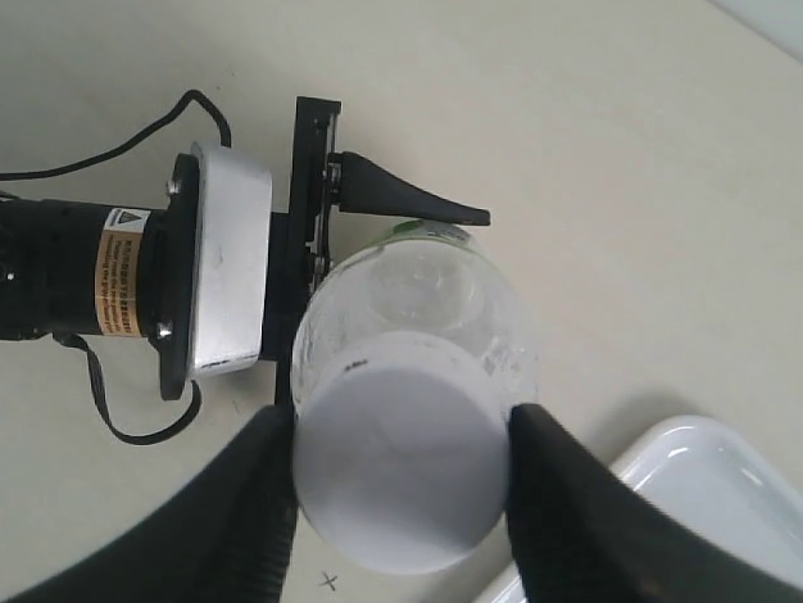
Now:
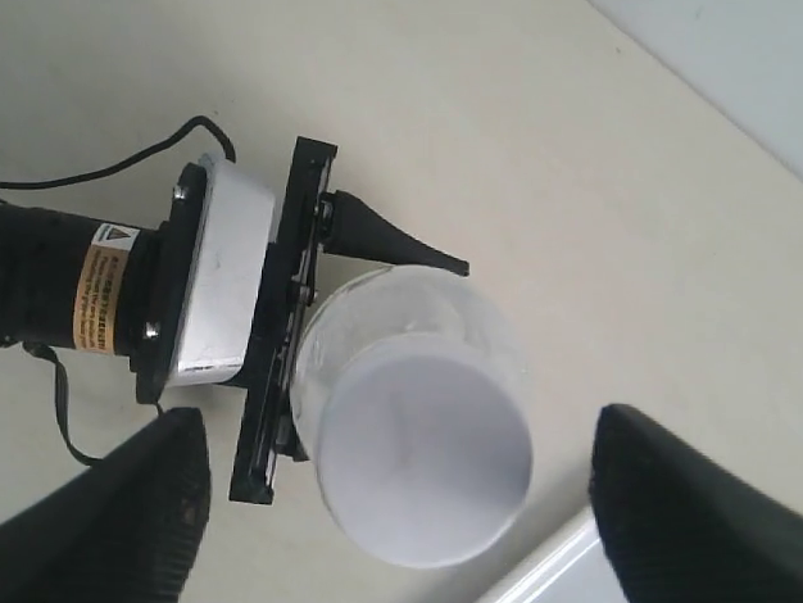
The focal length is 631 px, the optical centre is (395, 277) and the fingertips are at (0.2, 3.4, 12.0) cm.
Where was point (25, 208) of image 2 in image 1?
[35, 201]
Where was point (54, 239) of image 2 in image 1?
[66, 228]
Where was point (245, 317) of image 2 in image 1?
[254, 309]
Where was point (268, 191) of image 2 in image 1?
[265, 175]
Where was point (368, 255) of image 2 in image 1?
[384, 212]
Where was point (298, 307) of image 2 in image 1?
[314, 278]
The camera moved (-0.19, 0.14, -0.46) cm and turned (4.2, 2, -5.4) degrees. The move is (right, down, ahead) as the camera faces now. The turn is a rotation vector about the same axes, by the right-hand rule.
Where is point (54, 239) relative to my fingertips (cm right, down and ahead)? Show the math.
Match in image 1: (66, 228)
Lens distortion: small
Without the rotation = (66, 228) rotated by (-4.2, -2, 5.4) degrees = (43, 242)
Disparity in x = 43 - 54 = -11 px
Pixels from centre = 43 - 395 = -352 px
Depth = (focal length × move right - pixels from centre × move ahead) / disparity = (631 × (-0.19) - (-352) × (-0.46)) / (-11) = (-119.89 - 161.92) / (-11) = -281.81 / (-11) = 25.6 cm
Right of the camera = (x - centre x) × depth / focal length = (54 - 395) × 25.6 / 631 = -13.8 cm
Down from the camera = (y - centre y) × depth / focal length = (239 - 277) × 25.6 / 631 = -1.5 cm
Offset = (right, down, depth) - fingertips = (-13.8, -1.5, 25.6) - (0.2, 3.4, 12.0) = (-14.0, -4.9, 13.6) cm
Would closing now pinch that exact spot? no
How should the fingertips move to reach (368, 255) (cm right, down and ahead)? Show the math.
Match in image 1: (384, 212)
Lens distortion: small
Without the rotation = (384, 212) rotated by (-4.2, -2, 5.4) degrees = (366, 257)
Disparity in x = 366 - 368 = -2 px, too small to triangulate
Depth ≈ 28.5 cm
Right of the camera = (x - centre x) × depth / focal length = (368 - 395) × 28.5 / 631 = -1.2 cm
Down from the camera = (y - centre y) × depth / focal length = (255 - 277) × 28.5 / 631 = -1.0 cm
Offset = (right, down, depth) - fingertips = (-1.2, -1.0, 28.5) - (0.2, 3.4, 12.0) = (-1.4, -4.4, 16.5) cm
Would closing now pinch that exact spot? no
